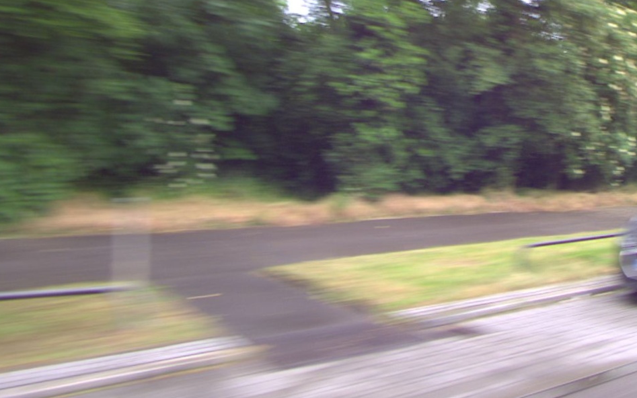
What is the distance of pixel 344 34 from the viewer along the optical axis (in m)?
13.9

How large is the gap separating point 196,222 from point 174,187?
275 cm

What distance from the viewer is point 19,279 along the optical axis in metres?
8.22

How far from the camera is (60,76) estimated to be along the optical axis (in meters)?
12.2

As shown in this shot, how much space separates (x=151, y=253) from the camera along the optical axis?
9640 millimetres

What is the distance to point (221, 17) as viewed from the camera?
17.0 meters

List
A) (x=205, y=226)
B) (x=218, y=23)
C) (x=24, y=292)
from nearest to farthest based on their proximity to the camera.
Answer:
(x=24, y=292) < (x=205, y=226) < (x=218, y=23)

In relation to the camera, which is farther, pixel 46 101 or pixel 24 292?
pixel 46 101

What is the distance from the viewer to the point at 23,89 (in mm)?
11086

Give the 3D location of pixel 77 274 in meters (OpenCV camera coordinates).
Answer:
(-2.78, 0.84, 8.49)

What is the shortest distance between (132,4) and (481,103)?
8.42m

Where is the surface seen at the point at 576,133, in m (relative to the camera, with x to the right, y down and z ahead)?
(6.82, -1.66, 16.81)

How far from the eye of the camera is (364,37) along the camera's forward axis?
13.7 meters

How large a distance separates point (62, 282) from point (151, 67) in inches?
346

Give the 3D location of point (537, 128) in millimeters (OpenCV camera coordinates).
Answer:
(5580, -1726, 16399)

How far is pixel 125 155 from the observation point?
13507mm

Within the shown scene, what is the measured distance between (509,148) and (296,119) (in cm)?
641

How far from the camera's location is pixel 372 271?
26.9ft

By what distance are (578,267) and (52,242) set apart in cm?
729

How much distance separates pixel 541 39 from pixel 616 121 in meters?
3.27

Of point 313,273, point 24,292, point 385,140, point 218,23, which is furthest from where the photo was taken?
point 218,23

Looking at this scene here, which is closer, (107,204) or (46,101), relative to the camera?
(46,101)
